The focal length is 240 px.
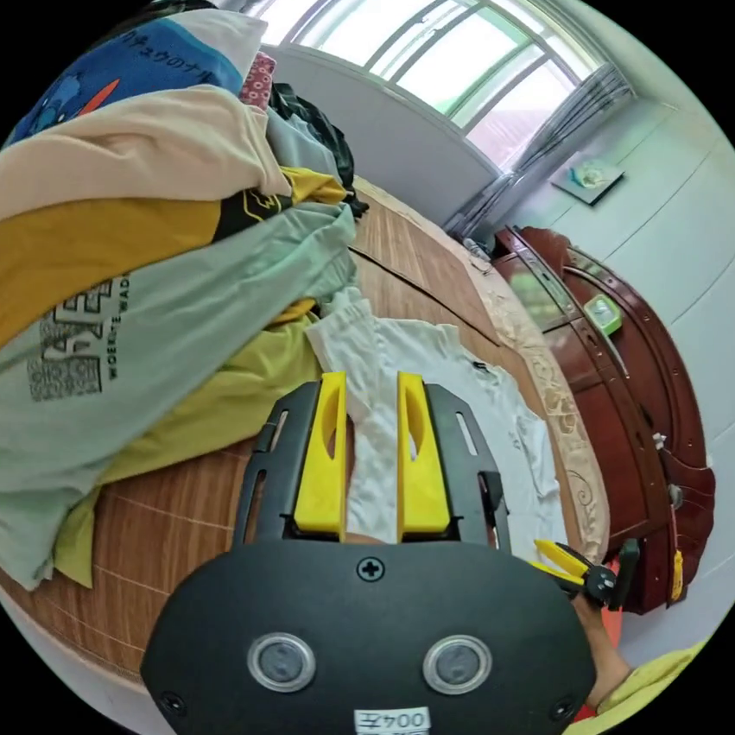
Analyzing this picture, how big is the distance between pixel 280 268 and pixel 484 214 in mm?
2569

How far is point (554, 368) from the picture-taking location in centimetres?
98.4

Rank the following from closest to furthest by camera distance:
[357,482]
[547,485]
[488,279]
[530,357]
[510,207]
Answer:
[357,482]
[547,485]
[530,357]
[488,279]
[510,207]

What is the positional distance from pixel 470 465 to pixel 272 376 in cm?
23.6

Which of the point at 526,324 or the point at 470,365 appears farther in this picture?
the point at 526,324

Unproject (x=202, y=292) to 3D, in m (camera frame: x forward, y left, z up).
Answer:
(0.186, 0.148, 0.069)

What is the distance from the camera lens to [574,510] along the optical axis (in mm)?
572

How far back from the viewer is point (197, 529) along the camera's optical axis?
0.560 feet

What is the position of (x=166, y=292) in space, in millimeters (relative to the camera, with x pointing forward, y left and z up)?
(154, 164, 63)

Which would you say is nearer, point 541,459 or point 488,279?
point 541,459

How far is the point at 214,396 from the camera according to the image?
217mm

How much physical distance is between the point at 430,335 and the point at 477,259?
136.5 cm

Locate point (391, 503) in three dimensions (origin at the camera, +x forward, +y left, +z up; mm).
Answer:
(294, -32, -182)

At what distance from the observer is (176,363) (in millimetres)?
173

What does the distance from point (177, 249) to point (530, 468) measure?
0.814 m

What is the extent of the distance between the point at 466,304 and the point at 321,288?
28.33 inches

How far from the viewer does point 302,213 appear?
331 mm

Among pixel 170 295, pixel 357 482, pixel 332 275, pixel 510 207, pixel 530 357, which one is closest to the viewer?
pixel 170 295

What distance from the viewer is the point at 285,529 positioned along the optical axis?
57 millimetres

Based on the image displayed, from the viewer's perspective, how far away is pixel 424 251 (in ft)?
3.283

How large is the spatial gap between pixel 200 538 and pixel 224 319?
0.712 feet

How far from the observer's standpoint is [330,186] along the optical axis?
393 millimetres

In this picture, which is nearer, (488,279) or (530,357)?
(530,357)
